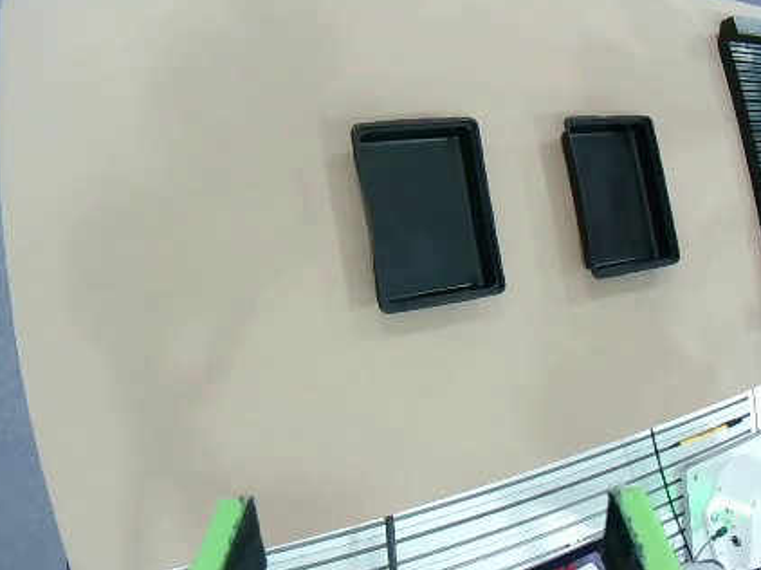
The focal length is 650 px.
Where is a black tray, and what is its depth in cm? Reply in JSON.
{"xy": [419, 166], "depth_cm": 67.1}
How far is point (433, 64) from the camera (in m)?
0.69
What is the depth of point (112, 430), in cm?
54.3
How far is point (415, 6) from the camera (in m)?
0.68
